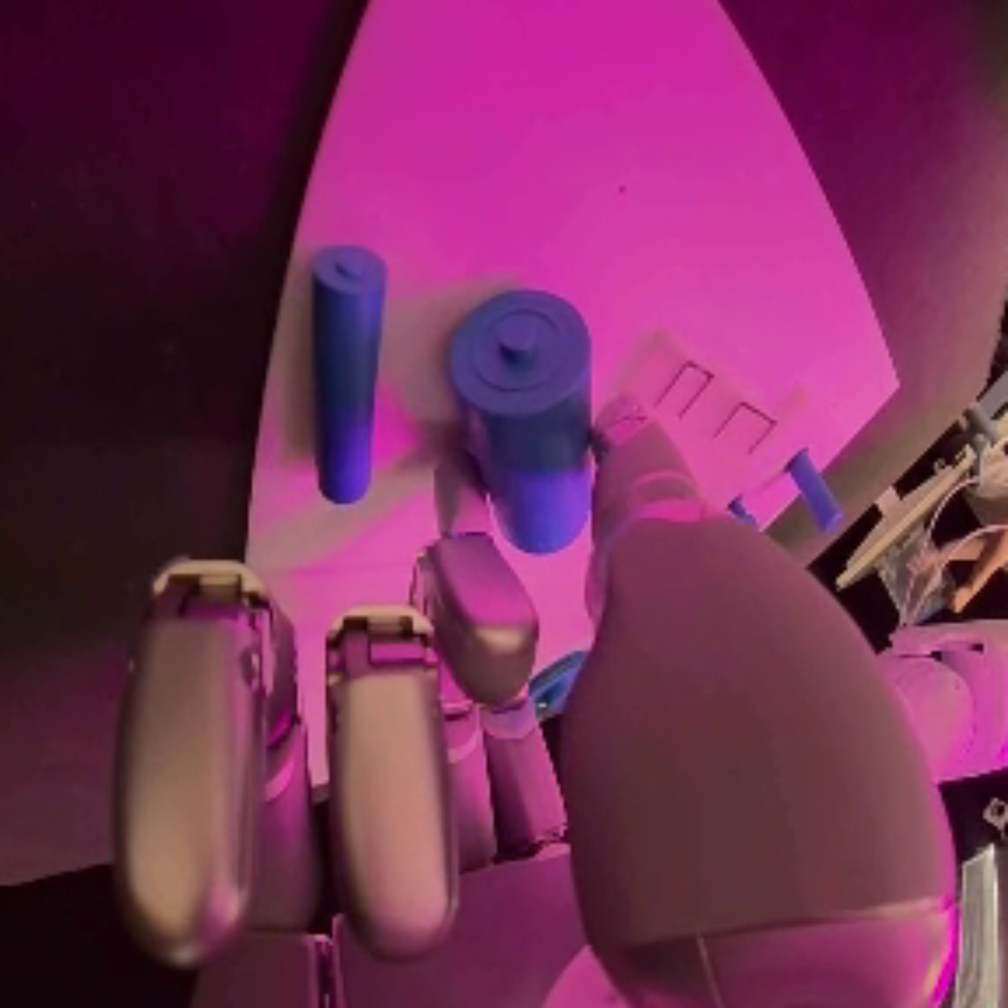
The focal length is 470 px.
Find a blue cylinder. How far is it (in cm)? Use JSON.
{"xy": [348, 285], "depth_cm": 7.7}
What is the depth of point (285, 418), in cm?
9.8
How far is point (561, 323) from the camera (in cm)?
10.8
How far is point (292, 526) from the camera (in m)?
0.12
